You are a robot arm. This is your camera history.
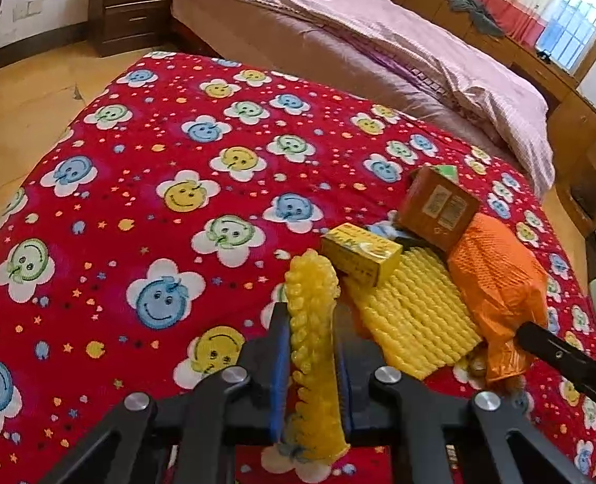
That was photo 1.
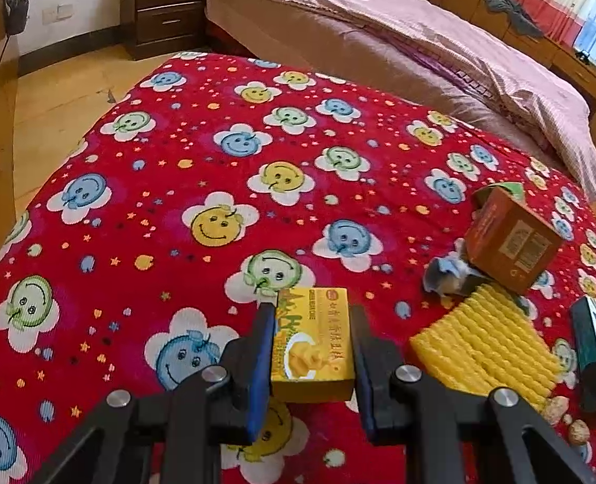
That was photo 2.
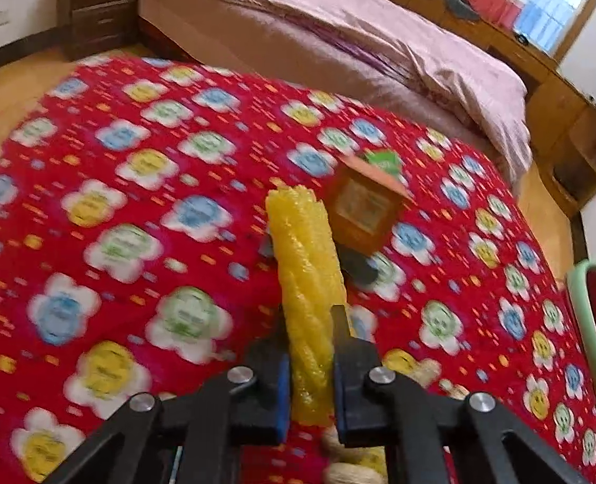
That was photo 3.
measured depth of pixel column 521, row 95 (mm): 1328
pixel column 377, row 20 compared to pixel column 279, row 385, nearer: pixel column 279, row 385
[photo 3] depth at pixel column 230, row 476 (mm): 49
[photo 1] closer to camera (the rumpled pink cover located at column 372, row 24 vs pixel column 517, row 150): pixel column 517, row 150
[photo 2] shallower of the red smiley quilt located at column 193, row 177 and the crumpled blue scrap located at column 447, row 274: crumpled blue scrap
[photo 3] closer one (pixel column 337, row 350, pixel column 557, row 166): pixel column 337, row 350
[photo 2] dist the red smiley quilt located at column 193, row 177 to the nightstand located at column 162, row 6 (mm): 1616
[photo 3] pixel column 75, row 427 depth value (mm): 107
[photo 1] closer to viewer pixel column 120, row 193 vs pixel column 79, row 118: pixel column 120, row 193
